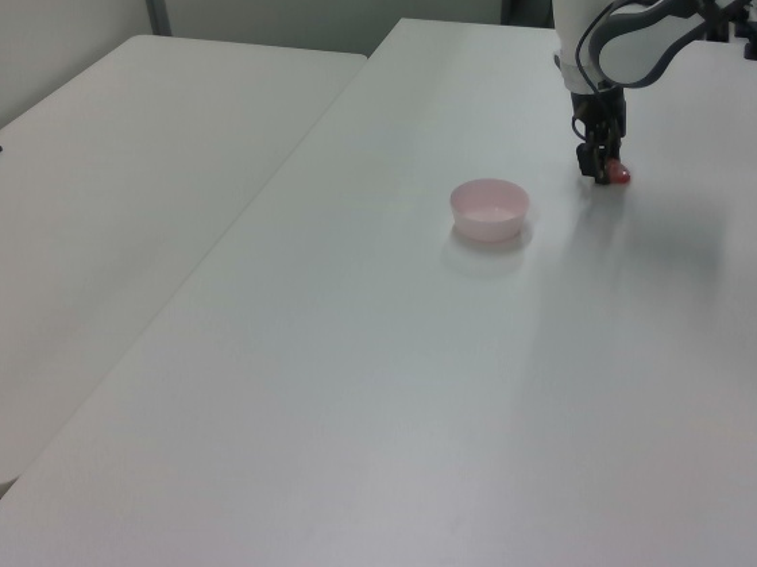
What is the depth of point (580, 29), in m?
1.122
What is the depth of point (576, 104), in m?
1.223
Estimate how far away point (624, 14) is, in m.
1.033
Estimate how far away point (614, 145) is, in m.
1.309
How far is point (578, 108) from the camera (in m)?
1.226
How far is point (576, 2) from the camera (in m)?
1.101
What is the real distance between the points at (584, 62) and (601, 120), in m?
0.104
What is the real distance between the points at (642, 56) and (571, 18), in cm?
14.2
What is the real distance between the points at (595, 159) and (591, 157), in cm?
1.0
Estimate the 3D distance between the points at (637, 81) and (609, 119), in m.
0.176
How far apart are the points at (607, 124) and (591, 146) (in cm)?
5.6
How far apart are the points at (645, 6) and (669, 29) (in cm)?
6.5
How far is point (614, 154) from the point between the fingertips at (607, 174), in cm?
3.4
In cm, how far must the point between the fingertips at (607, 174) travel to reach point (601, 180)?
4.2
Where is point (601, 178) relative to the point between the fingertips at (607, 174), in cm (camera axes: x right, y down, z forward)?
-2.2, 0.9, -3.7
